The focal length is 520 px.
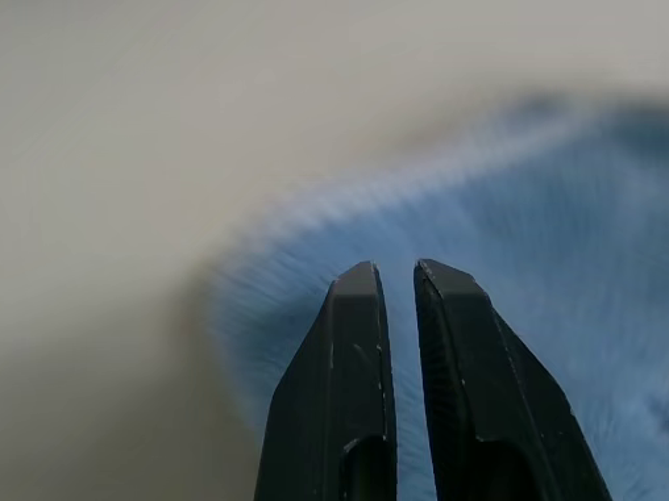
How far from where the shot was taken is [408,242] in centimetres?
14.7

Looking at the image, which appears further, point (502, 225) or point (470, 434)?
point (502, 225)

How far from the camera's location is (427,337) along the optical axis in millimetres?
82

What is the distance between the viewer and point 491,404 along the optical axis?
2.44 inches

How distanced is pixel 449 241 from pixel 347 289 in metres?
0.07

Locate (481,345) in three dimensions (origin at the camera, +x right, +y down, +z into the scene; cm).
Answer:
(2.0, 1.3, 6.9)

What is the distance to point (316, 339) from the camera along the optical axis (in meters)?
0.07

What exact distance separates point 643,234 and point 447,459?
126 mm

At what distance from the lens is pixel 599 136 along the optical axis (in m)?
0.18

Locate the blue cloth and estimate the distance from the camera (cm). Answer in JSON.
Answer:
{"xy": [585, 259], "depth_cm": 15.0}

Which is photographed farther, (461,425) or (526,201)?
(526,201)

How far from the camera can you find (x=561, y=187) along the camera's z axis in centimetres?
16.6

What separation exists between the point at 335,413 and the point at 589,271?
0.12m

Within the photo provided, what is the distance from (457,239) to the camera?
0.15m

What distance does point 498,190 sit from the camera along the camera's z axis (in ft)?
0.53

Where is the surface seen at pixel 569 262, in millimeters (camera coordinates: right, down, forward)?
(69, 3, 150)

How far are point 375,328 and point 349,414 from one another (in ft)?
0.05

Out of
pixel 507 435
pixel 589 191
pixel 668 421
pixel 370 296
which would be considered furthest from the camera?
pixel 589 191
